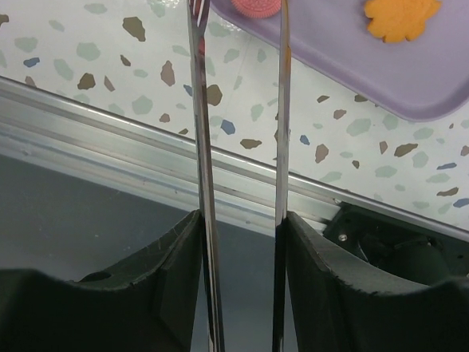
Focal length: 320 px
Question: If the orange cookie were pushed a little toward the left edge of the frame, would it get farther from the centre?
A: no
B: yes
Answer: A

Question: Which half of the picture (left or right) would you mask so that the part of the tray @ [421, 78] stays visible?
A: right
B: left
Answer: B

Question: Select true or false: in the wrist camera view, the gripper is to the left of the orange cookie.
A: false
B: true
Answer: B

